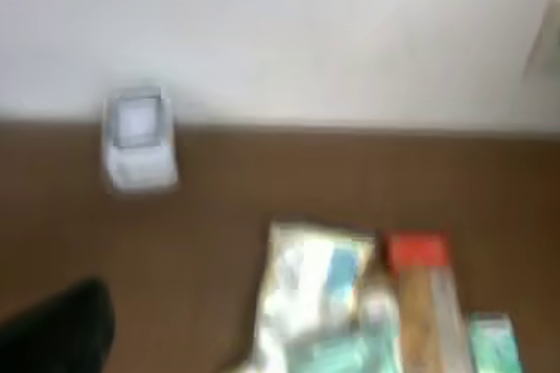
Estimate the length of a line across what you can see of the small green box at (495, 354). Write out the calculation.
Real size ≈ 5.0 cm
Edges: (473, 359), (517, 351)
Size in the image = √((517 − 473)² + (359 − 351)²) = 45 px
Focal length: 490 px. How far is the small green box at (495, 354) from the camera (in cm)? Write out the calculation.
Depth = focal length × real size / size in the image = 490 × 5.0 / 45 = 54.4 cm
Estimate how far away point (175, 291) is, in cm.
60.0
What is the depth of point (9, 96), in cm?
75.1
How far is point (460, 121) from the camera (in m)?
0.827
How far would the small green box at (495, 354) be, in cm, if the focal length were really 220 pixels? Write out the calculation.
Depth = focal length × real size / size in the image = 220 × 5.0 / 45 = 24.4 cm
